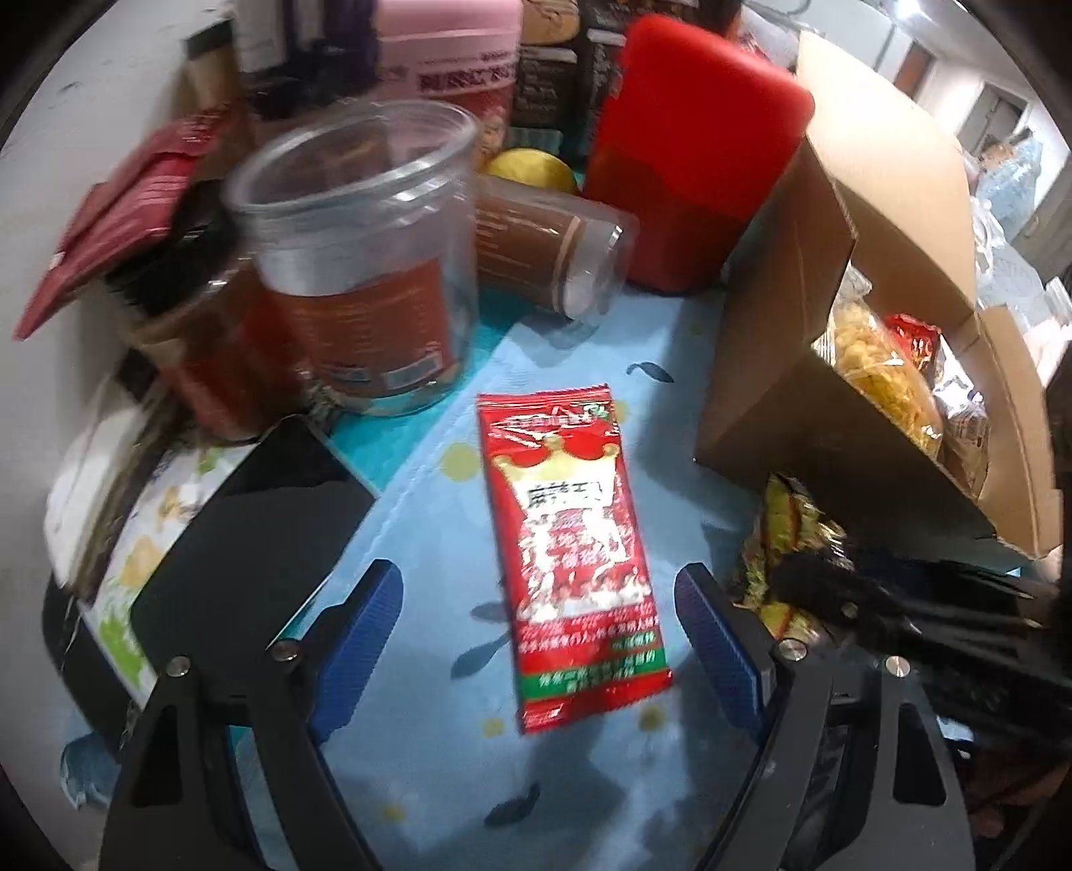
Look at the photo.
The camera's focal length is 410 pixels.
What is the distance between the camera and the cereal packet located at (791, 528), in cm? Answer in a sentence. The distance from the camera to the cereal packet located at (791, 528) is 13.3 cm.
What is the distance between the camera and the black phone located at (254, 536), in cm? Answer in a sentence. The distance from the camera to the black phone located at (254, 536) is 13.8 cm.
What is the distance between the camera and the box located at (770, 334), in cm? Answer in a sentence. The distance from the camera to the box located at (770, 334) is 13.6 cm.
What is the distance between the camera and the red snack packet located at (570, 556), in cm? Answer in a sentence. The distance from the camera to the red snack packet located at (570, 556) is 14.9 cm.
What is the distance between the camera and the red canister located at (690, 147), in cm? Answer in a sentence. The distance from the camera to the red canister located at (690, 147) is 13.9 cm.
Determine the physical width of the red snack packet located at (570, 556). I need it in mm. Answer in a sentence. From the image, the width of the red snack packet located at (570, 556) is estimated at 56 mm.
